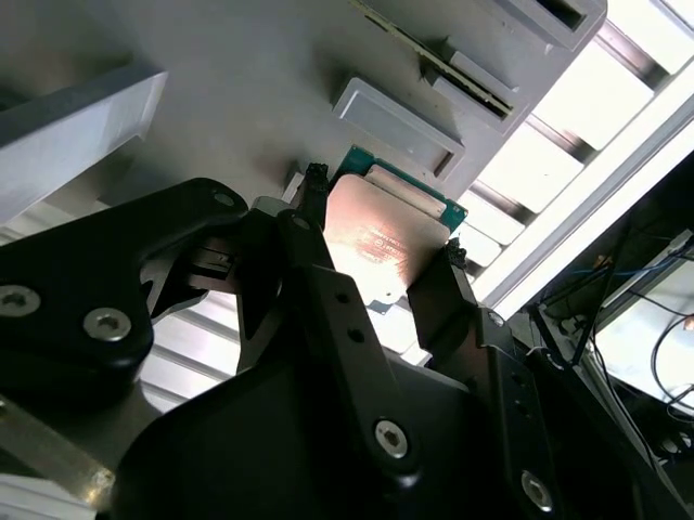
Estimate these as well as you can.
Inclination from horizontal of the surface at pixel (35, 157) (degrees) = 87 degrees
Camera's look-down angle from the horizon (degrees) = 54 degrees
